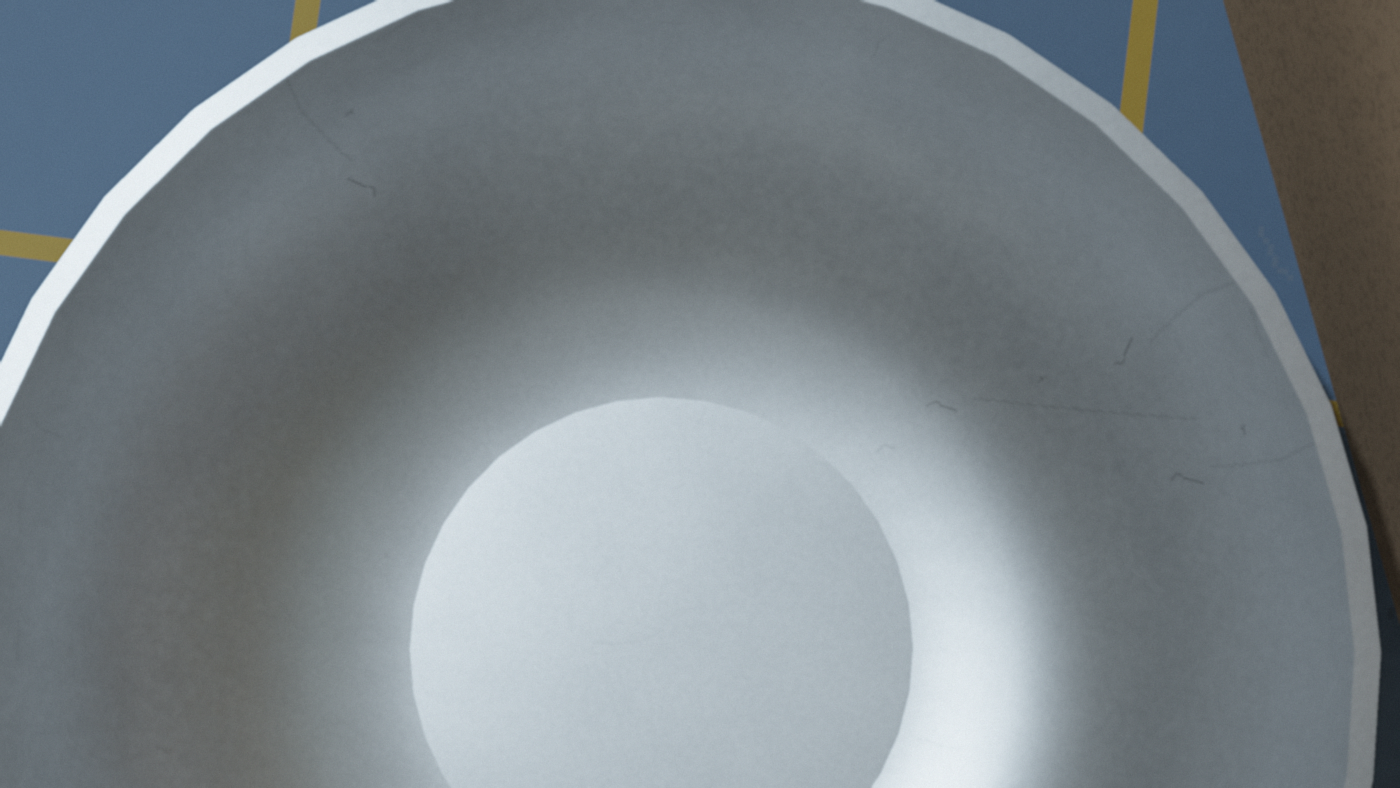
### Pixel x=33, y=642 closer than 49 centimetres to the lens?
Yes.

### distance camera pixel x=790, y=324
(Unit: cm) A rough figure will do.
35

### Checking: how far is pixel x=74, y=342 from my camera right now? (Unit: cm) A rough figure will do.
31

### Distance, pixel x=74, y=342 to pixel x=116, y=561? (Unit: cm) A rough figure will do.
3

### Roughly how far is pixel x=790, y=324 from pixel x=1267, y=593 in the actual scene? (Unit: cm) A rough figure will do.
7

